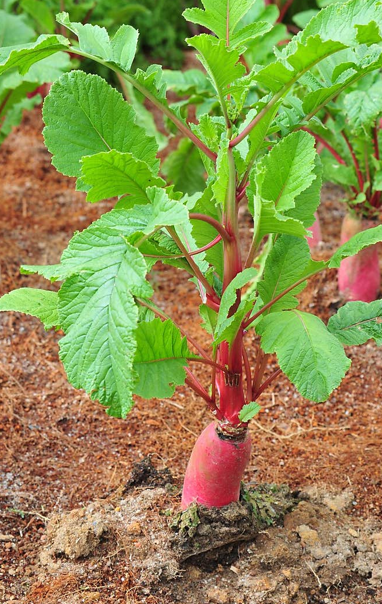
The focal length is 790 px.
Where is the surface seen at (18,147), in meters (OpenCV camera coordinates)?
(-0.83, -0.75, 3.86)

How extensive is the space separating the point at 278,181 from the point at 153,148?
0.97 ft

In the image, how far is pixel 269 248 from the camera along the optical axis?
5.56ft

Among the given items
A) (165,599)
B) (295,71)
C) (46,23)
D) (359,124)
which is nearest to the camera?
(295,71)

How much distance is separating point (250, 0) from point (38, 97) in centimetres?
163

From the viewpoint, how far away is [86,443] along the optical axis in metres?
2.33

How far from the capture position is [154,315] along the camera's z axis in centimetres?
190

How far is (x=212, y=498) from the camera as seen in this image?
189cm

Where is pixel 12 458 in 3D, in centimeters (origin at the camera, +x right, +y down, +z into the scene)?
(-50, 44, 224)

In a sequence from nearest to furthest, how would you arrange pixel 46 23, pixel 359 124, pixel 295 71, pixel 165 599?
pixel 295 71
pixel 165 599
pixel 359 124
pixel 46 23

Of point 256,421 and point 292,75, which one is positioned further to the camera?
point 256,421

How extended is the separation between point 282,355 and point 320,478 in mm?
733

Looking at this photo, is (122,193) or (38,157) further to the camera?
(38,157)

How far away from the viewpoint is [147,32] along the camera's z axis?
4.49m

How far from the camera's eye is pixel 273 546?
193cm

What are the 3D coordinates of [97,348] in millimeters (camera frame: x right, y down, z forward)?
(-165, 83, 1404)

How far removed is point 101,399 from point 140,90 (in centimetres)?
67

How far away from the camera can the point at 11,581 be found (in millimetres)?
1874

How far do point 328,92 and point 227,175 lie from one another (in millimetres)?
309

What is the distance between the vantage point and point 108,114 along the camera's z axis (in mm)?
1731

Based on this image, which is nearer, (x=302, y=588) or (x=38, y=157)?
(x=302, y=588)

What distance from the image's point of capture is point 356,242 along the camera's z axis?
1.71m

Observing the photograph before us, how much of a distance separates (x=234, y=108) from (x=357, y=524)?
3.69 ft
